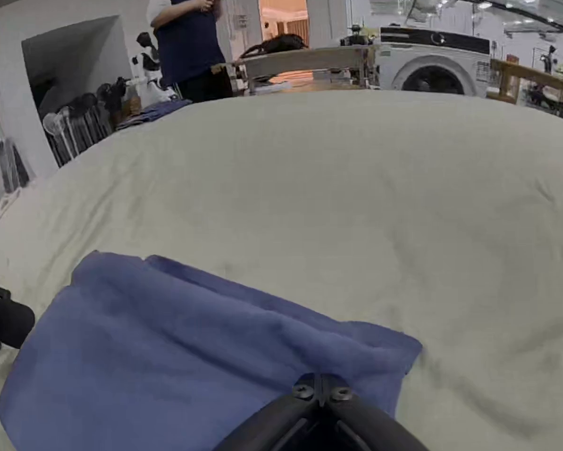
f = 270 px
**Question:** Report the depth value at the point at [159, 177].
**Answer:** 37.7 cm

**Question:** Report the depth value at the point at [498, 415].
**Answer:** 7.6 cm

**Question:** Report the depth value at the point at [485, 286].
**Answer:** 13.5 cm

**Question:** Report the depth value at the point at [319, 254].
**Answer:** 18.6 cm

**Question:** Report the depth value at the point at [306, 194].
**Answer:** 25.6 cm

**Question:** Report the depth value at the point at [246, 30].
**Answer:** 534.3 cm

